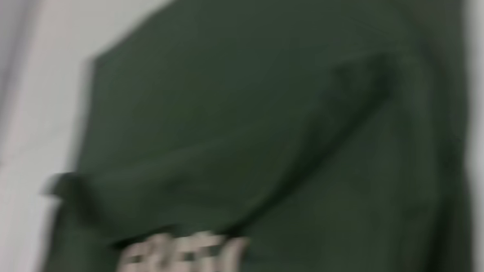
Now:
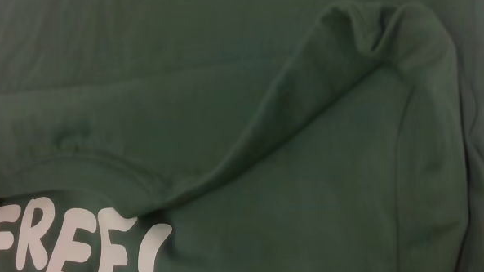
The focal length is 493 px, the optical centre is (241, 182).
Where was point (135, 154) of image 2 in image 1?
[218, 190]
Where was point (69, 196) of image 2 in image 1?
[176, 228]
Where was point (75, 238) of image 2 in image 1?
[182, 259]
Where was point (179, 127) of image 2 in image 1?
[247, 165]
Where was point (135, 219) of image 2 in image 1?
[223, 236]
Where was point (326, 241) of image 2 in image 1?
[353, 228]
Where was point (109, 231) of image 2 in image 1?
[205, 248]
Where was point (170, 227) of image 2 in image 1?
[248, 238]
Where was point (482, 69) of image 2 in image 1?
[452, 84]
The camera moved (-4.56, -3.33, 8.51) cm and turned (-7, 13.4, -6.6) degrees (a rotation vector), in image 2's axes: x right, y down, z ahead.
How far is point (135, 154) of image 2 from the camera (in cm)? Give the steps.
Same point in image 1: (218, 190)
Lens distortion: small
Corrected for the turn = (218, 190) rotated by (7, -13.4, 6.6) degrees = (101, 119)
Shift in y = 119 - 154 = -35 px
Pixels from centre = 119 - 182 = -63 px
Depth = (focal length × move down - pixels from centre × move ahead) / shift = (493 × (-3.33) - (-63) × 8.51) / (-35) = (-1641.69 - (-536.13)) / (-35) = -1105.56 / (-35) = 31.6 cm
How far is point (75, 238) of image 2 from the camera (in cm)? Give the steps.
Same point in image 1: (182, 259)
Lens distortion: small
Corrected for the turn = (182, 259) rotated by (7, -13.4, 6.6) degrees = (55, 186)
Shift in y = 186 - 238 = -52 px
Pixels from centre = 186 - 182 = 4 px
Depth = (focal length × move down - pixels from centre × move ahead) / shift = (493 × (-3.33) - 4 × 8.51) / (-52) = (-1641.69 - 34.04) / (-52) = -1675.73 / (-52) = 32.2 cm
